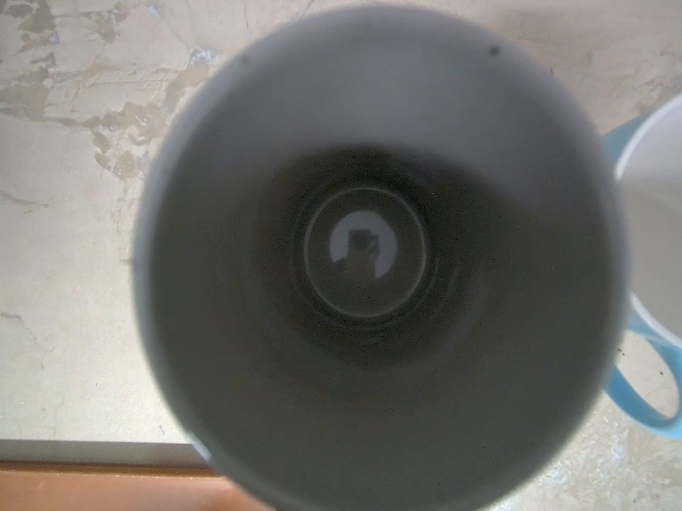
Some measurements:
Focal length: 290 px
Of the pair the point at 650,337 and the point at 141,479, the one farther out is the point at 141,479.
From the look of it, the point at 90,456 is 0.224m from the camera.
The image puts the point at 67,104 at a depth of 0.222m.
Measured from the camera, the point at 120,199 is 0.218m away.
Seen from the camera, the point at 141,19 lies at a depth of 0.214m.
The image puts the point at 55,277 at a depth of 0.225m.
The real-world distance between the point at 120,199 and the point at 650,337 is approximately 0.299m.
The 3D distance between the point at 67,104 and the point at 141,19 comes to 0.079m.
